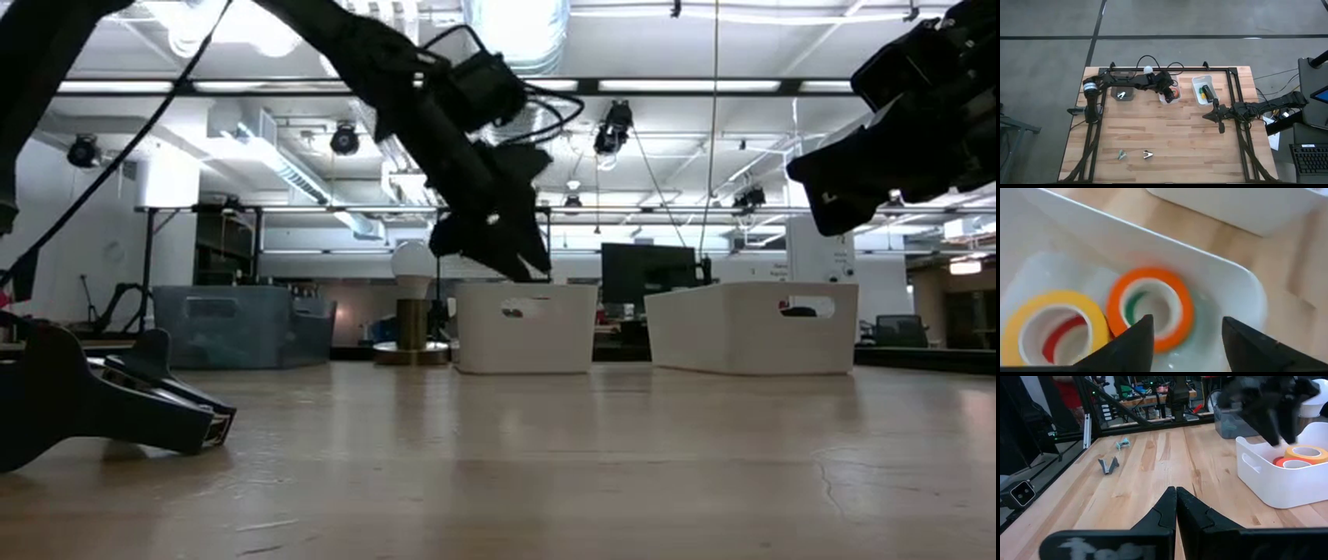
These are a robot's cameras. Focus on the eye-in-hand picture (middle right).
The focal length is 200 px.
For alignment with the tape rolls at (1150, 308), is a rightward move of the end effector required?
No
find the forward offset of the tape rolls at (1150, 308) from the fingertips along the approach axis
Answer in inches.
2.7 inches
